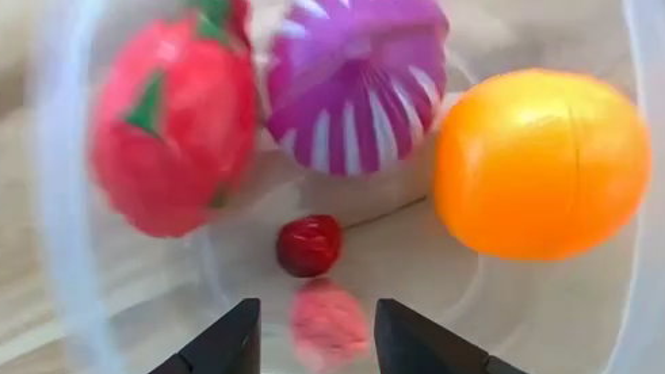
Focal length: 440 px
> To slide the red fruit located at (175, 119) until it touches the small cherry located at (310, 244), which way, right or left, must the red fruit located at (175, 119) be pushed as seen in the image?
right
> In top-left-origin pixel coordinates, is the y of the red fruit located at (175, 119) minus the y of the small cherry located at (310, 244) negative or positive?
negative
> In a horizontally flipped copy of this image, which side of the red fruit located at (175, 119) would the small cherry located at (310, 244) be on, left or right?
left
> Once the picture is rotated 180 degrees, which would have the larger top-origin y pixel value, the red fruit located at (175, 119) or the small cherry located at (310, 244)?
the red fruit
